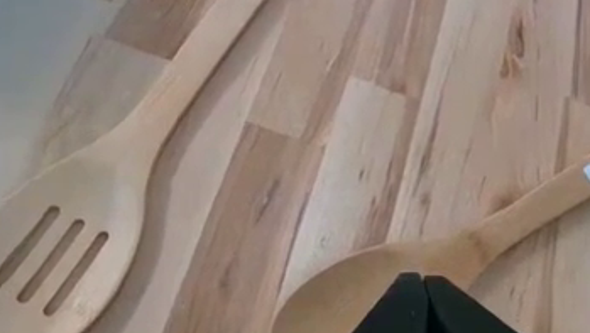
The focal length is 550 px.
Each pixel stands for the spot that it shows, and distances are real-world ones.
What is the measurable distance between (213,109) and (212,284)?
0.303ft

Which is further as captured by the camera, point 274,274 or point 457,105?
point 457,105

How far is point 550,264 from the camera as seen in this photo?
11.14 inches

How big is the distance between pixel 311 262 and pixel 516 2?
0.226 meters

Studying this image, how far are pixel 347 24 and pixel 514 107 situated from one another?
0.112 meters

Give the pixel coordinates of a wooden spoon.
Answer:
[367, 303]

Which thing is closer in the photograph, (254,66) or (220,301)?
(220,301)

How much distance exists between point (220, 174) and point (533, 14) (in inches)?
9.16

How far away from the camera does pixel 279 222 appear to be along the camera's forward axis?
0.274 metres

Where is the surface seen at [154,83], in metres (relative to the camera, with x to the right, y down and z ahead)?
(-0.070, -0.042, 0.297)

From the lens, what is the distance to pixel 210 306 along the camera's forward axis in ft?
0.833

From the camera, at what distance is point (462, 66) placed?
0.328 metres

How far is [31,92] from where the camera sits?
0.939 feet

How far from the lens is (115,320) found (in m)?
0.247

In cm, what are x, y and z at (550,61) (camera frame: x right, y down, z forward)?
(16.4, -6.8, 34.0)

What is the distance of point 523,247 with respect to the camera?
0.934 feet

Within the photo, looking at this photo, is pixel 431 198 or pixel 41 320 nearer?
pixel 41 320

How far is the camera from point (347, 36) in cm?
32.6
